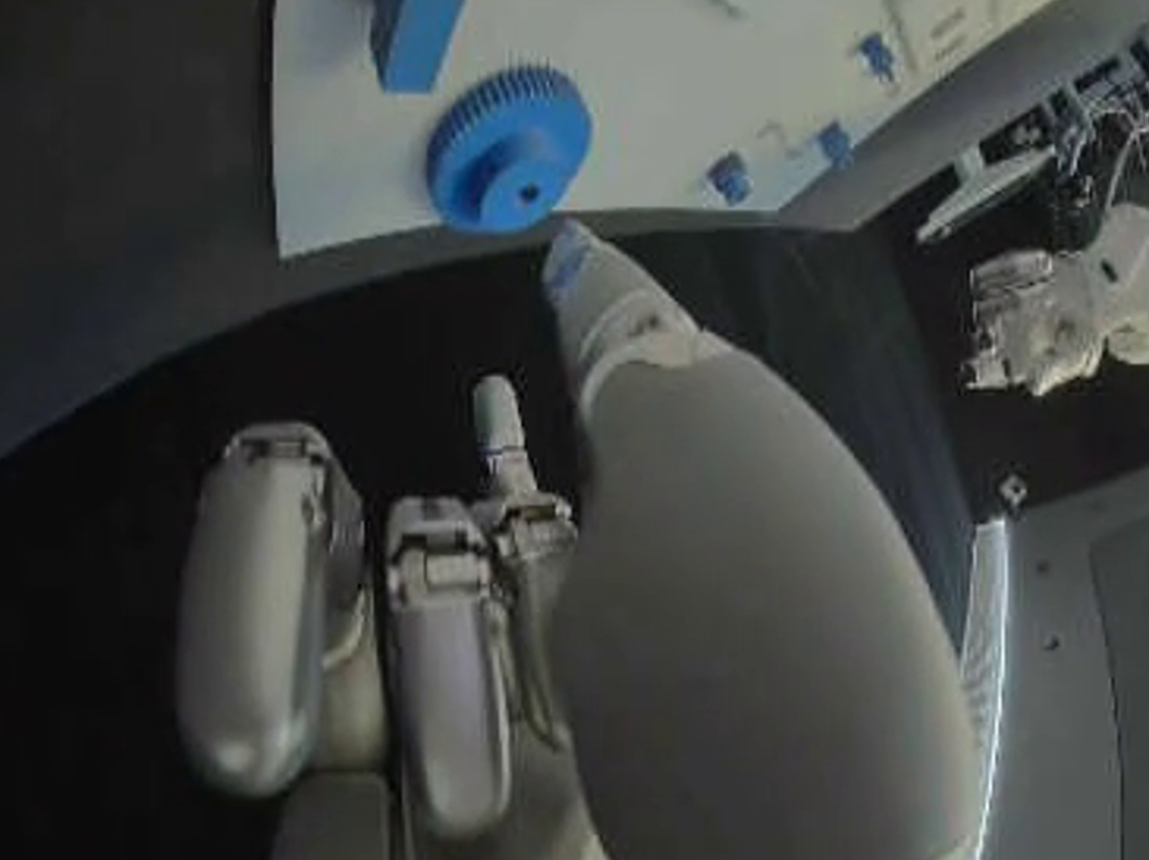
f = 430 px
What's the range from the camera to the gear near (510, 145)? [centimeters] I'd estimate 11.9 centimeters.
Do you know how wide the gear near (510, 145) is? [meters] That'd be about 0.057 meters.
